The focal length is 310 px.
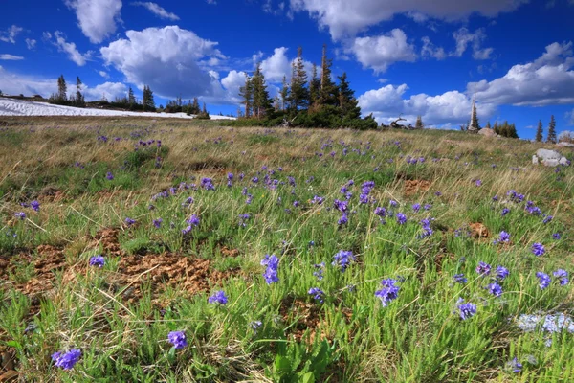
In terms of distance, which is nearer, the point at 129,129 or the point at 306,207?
the point at 306,207

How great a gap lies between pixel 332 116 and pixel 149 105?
6693 cm

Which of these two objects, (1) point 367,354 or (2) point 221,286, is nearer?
(1) point 367,354

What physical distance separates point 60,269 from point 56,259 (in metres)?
0.19

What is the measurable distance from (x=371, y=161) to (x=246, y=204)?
4622mm

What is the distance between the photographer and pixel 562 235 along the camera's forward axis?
379cm

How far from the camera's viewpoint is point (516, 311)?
2096 millimetres

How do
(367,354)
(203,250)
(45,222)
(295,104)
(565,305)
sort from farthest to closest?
(295,104), (45,222), (203,250), (565,305), (367,354)

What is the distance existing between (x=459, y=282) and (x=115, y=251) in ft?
9.96

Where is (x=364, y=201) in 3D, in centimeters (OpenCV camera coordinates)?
(102, 13, 411)

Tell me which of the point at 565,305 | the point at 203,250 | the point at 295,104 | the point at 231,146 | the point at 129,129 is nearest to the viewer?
the point at 565,305

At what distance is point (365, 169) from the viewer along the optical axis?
6.86 metres

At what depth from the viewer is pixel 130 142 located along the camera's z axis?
29.9 ft

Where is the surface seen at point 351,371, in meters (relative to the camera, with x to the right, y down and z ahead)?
(0.37, 1.02, 1.76)

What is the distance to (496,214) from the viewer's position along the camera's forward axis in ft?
13.8

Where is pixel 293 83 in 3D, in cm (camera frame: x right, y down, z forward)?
(98, -1695, 4888)

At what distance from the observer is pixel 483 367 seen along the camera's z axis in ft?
5.83

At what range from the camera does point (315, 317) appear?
2207 mm

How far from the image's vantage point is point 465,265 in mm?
2789

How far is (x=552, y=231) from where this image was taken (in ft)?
13.3

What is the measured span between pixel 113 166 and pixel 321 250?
6.10m

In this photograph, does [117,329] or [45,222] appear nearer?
[117,329]

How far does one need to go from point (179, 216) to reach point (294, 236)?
1.54m
